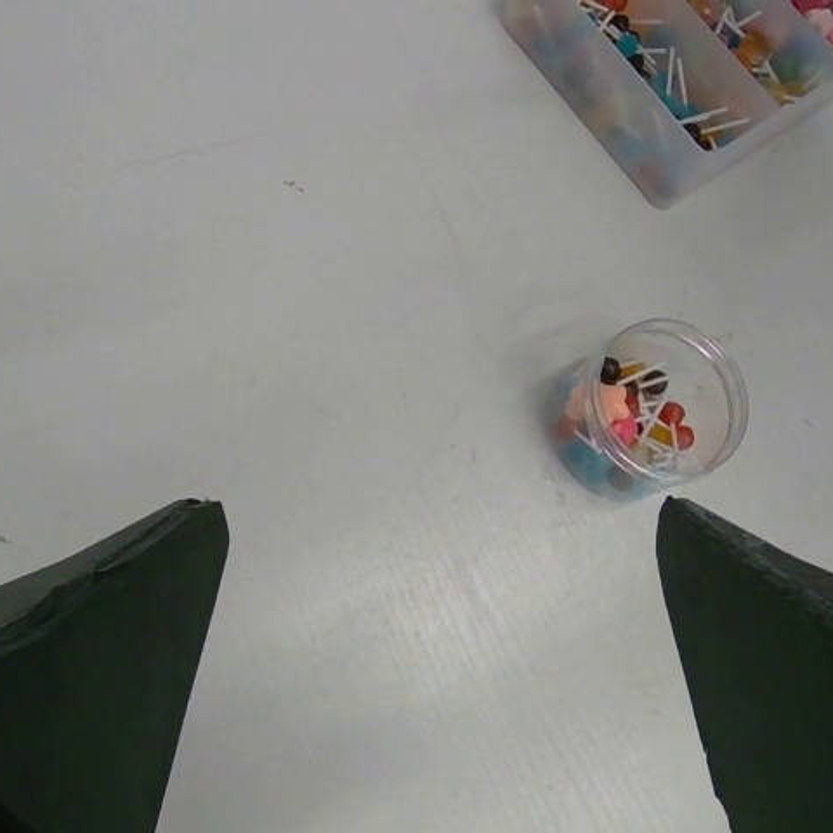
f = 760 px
Prompt: I want to know how far the little jar is from the camera.
Options: 0.092 m | 0.190 m | 0.392 m
Response: 0.392 m

Prompt: which way to nudge the arm for the little jar, left or right
Options: left | right
Response: right

